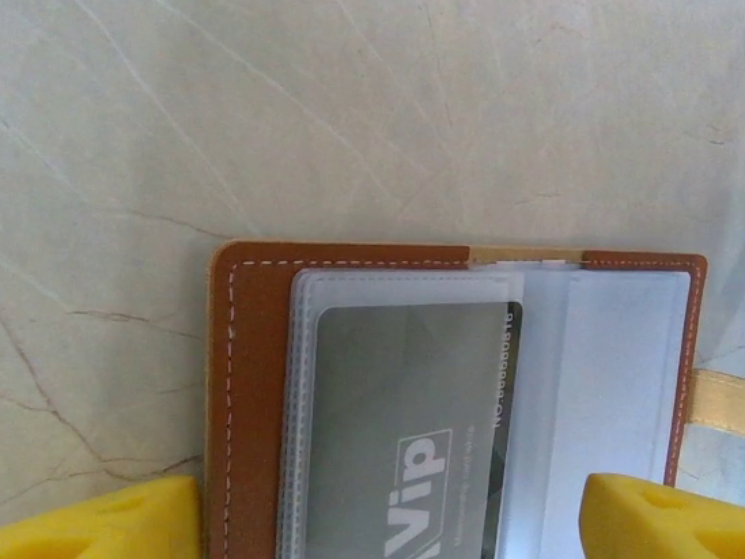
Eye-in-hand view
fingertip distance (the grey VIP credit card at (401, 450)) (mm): 17
